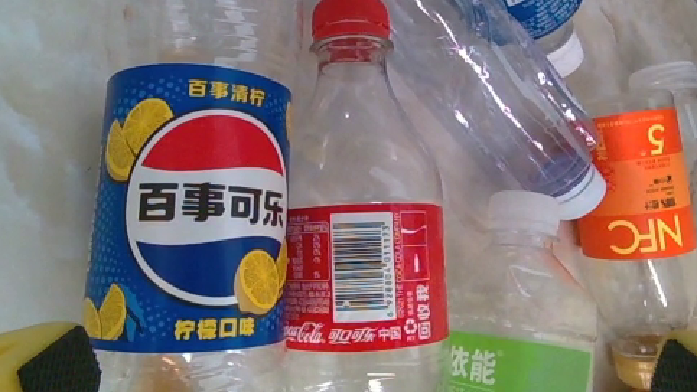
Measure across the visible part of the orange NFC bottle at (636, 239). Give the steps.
True size ≈ 15.4 cm
Opposite edges: (625, 96), (649, 385)
Apparent size = √((649 − 625)² + (385 − 96)²) = 290 px
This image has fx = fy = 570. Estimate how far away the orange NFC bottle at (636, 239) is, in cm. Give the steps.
Distance from the camera = focal length × true size ÷ apparent size = 570 × 15.4 ÷ 290 = 30.3 cm
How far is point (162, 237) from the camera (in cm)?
14.8
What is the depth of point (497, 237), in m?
0.257
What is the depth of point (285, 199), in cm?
17.5
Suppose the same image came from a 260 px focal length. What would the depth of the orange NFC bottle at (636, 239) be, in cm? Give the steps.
Distance from the camera = focal length × true size ÷ apparent size = 260 × 15.4 ÷ 290 = 13.8 cm
